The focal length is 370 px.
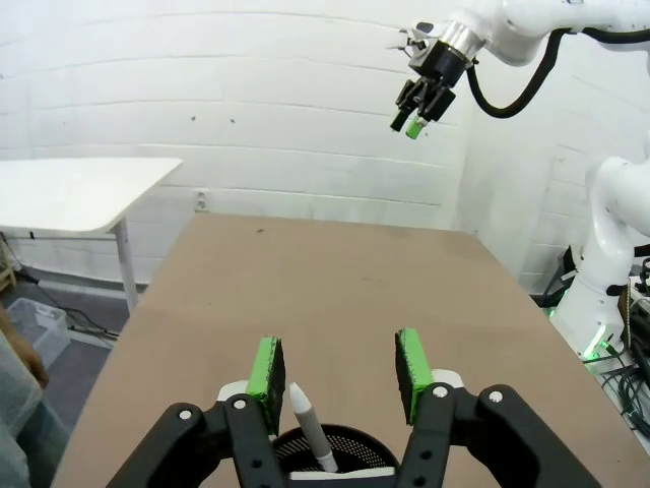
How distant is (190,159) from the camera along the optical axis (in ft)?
5.116

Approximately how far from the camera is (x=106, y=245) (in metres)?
1.771

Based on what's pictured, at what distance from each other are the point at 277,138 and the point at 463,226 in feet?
3.271

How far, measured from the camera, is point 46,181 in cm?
80.6

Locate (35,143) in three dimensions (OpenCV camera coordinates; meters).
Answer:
(-1.493, -0.541, 1.422)

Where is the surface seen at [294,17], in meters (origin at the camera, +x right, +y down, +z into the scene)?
(-0.126, -0.949, 1.306)

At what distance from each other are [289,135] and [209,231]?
104.0cm

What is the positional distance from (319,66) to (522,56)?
1.063 m

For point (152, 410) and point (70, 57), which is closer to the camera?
point (152, 410)

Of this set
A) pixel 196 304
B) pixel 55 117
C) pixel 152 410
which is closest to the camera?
pixel 152 410

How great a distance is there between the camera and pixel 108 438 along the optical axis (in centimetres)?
25.1

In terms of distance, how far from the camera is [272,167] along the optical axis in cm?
160.8

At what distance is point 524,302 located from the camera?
530mm

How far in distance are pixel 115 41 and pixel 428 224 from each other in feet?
5.662

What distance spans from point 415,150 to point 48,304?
209.9cm

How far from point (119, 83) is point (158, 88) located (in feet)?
0.671

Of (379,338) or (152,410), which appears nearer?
(152,410)

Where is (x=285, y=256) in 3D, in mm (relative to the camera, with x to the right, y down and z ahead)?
(-60, 12, 571)

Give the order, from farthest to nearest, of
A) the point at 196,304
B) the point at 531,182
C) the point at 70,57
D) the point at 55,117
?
the point at 531,182
the point at 55,117
the point at 70,57
the point at 196,304

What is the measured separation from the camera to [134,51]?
129.5 centimetres

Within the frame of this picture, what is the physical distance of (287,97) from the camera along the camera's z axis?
1.469m

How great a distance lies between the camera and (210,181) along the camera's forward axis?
1.619 metres

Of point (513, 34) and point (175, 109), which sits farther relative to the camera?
point (175, 109)
